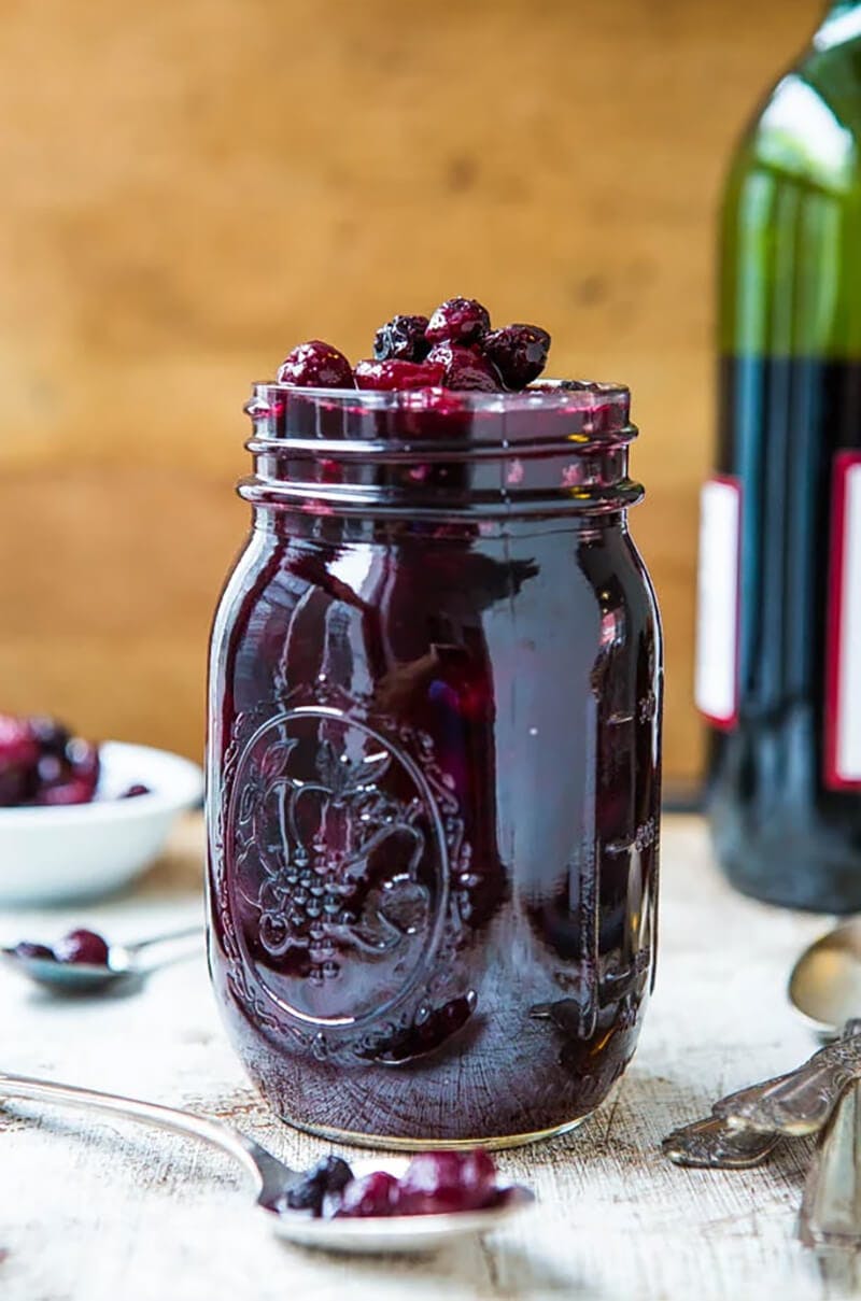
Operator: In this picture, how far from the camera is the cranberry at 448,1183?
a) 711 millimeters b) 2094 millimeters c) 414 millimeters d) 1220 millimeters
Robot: c
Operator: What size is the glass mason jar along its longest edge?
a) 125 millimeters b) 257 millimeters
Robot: a
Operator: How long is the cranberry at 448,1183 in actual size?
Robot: 15 millimeters.
